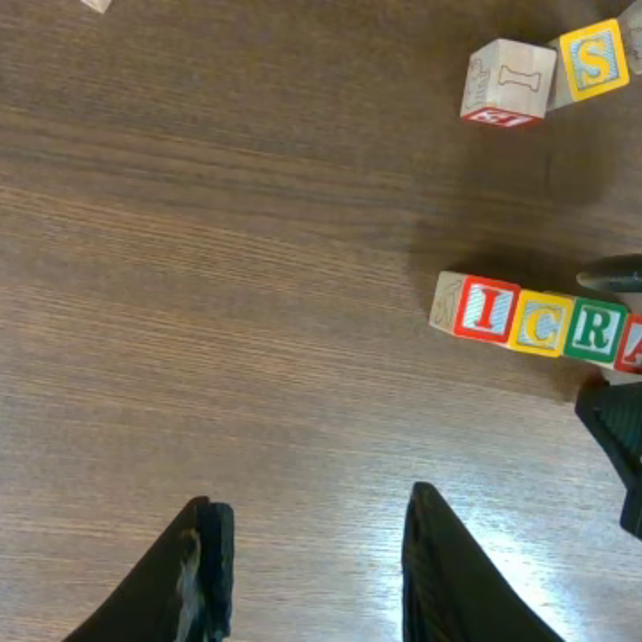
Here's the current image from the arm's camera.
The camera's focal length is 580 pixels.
If the image centre were the origin and the x-axis pointed right, would the cube seen at (471, 309)'s x value be positive or negative? positive
Does dragging the yellow block seen at (543, 314) rightward take it away from the middle of the image? yes
